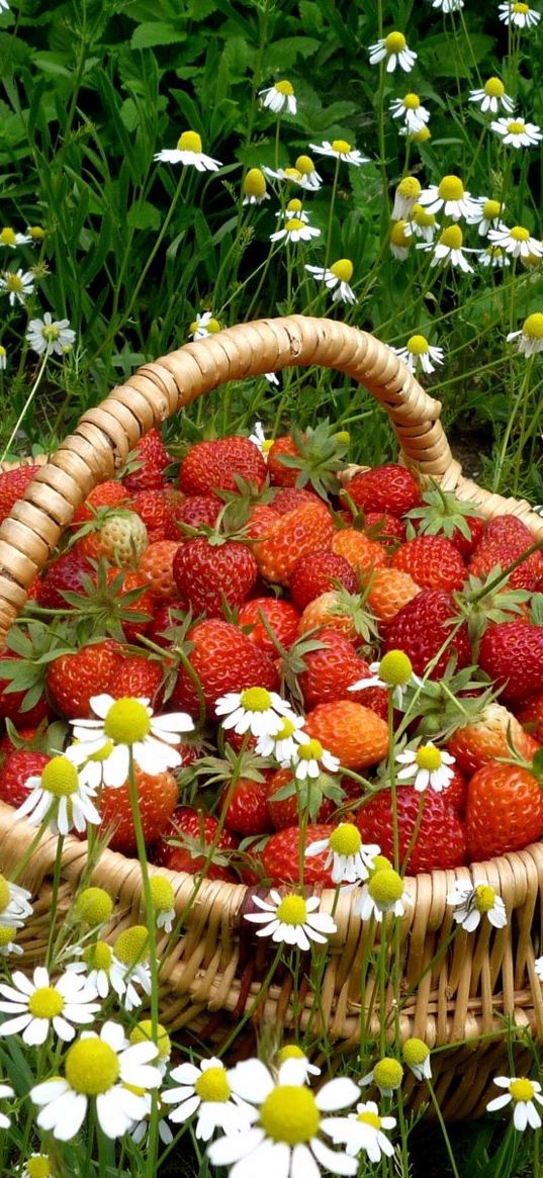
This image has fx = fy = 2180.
<question>Distance of the ripe strawberry located at (430, 833) relative to the white daisy located at (98, 1085), in centimeters? No need to be exact. Say it as you would aloud.</question>
<answer>twenty-four centimetres</answer>
<question>So how far away from us is the white daisy located at (98, 1085) in this picture, in centimeters? No need to be exact. Say it as you would aloud.</question>
<answer>forty centimetres</answer>
<question>camera to the ripe strawberry located at (430, 833) distance pls
Answer in centimeters. No need to be exact. Say it as you would aloud.</question>
<answer>sixty-two centimetres</answer>
<question>Checking: how far is the spot at pixel (40, 713) from the spot at pixel (76, 659), in centimeters? No need to be exact. Say it as you would aloud.</question>
<answer>three centimetres</answer>
